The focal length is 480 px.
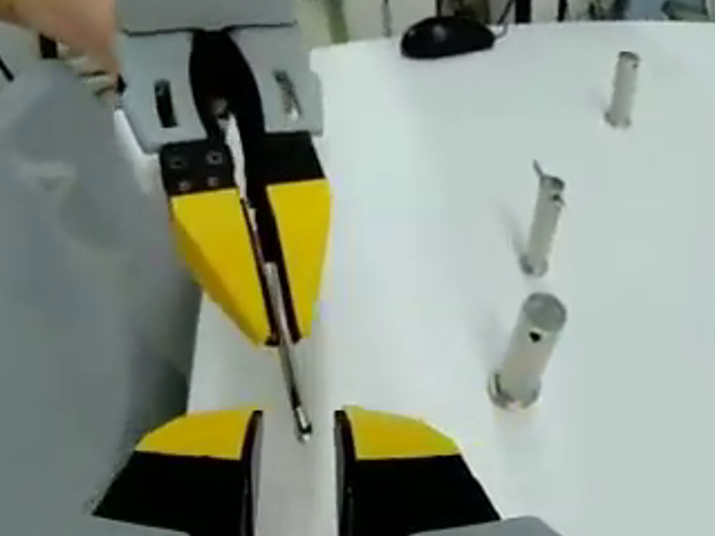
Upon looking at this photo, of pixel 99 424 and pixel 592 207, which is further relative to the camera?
pixel 592 207

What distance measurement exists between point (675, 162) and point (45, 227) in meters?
0.452

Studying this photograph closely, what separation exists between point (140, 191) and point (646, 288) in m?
0.326

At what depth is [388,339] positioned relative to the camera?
9.86 inches

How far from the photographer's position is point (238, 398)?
0.762ft

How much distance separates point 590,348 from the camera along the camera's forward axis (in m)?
0.231

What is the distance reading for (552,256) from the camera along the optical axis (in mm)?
275

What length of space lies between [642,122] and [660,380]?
260 mm

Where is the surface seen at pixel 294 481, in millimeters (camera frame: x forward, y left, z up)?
(201, 25, -98)

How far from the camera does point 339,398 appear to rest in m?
0.229

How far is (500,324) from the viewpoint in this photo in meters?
0.249

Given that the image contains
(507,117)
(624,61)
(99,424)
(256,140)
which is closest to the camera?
(256,140)

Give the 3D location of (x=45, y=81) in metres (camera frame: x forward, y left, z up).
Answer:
(0.217, 0.181, 0.106)

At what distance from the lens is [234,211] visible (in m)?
0.133

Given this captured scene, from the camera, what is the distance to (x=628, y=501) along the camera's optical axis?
173mm

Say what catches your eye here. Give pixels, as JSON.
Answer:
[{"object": "cotter pin", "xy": [292, 384]}]

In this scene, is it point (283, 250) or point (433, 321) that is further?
point (433, 321)

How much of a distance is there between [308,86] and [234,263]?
0.080m
